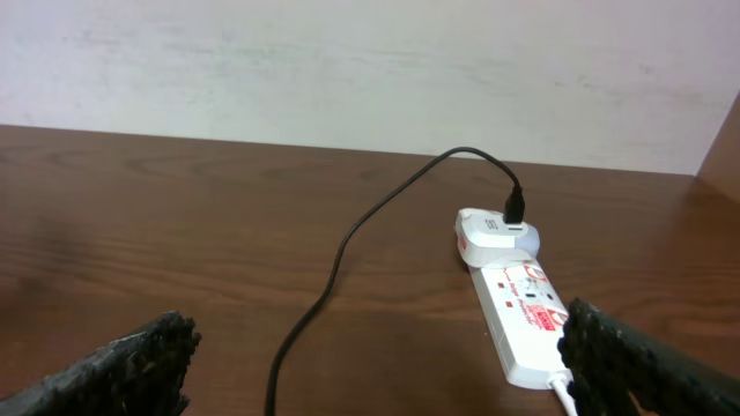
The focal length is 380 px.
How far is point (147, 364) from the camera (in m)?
0.076
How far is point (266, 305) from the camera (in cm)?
31.6
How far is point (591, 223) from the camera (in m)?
0.462
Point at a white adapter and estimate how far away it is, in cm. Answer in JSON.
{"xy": [525, 312], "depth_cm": 28.9}
